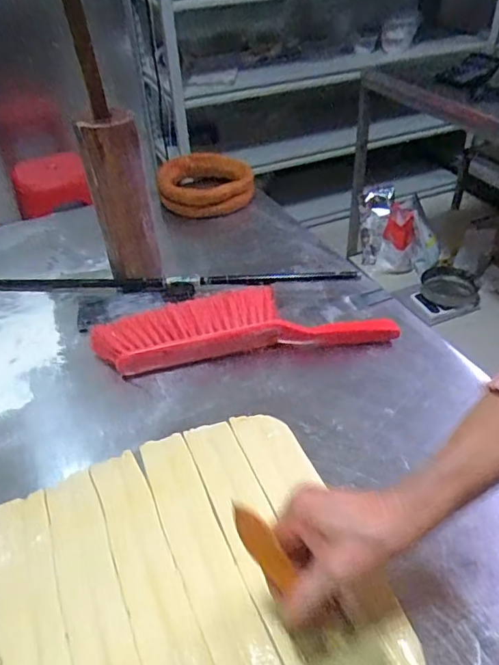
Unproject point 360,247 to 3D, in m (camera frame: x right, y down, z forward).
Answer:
(0.464, -0.345, 2.243)

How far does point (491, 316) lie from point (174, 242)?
4.527 ft

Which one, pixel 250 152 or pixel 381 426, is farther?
pixel 250 152

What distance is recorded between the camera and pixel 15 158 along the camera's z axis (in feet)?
7.186

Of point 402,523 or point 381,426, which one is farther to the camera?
point 381,426

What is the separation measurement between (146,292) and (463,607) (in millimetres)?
604

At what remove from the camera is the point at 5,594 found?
1.503ft

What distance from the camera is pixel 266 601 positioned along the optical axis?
43.0 centimetres

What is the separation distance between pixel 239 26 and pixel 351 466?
2.612m

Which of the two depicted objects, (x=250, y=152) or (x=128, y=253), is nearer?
(x=128, y=253)

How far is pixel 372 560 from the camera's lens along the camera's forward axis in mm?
336

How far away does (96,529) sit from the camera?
0.504 metres

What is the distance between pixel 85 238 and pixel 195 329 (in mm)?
417

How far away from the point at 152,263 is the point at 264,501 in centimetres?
46.8

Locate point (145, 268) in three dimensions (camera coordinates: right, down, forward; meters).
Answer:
(-0.164, -0.099, 0.861)

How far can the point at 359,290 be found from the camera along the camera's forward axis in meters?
0.807

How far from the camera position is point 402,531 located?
34.1 centimetres

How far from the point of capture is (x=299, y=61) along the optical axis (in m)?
2.418

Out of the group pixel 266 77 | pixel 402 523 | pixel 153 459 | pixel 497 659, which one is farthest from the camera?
pixel 266 77

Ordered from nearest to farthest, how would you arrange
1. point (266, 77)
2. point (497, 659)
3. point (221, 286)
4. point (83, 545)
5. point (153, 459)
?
point (497, 659) < point (83, 545) < point (153, 459) < point (221, 286) < point (266, 77)

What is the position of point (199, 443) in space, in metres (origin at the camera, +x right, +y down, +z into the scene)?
(-0.056, 0.125, 0.584)

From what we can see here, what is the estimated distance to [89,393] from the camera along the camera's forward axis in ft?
2.178

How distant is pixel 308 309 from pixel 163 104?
2.222 metres
